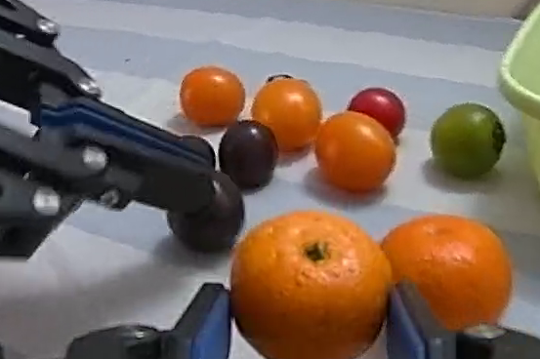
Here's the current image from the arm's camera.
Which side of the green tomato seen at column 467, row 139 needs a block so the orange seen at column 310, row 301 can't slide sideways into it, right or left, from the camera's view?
left
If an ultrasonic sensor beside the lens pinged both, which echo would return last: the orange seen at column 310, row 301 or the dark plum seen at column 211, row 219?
the dark plum
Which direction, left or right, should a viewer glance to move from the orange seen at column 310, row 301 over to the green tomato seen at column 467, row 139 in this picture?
right
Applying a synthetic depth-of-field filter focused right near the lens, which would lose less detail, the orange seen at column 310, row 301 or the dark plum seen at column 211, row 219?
the orange
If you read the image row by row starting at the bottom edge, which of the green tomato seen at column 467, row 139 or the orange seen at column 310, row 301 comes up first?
the orange
